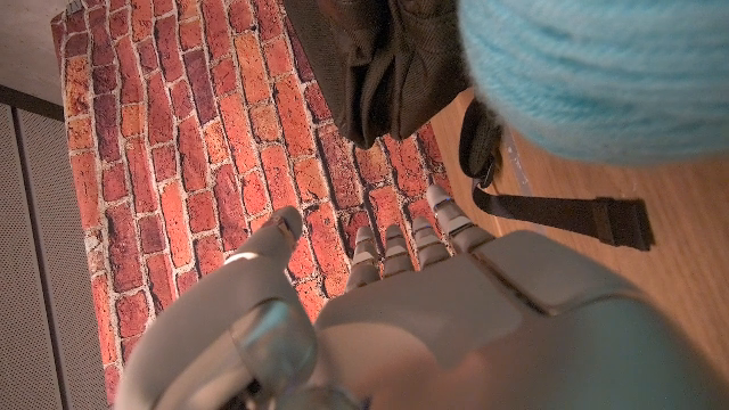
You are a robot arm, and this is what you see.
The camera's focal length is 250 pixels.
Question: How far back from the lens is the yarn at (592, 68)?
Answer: about 5.6 cm

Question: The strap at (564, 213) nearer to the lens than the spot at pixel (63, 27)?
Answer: yep

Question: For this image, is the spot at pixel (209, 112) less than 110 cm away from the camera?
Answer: yep

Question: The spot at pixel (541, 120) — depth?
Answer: about 7.6 cm

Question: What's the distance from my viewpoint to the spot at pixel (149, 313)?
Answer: about 56.7 cm

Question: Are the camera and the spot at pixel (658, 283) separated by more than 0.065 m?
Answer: yep

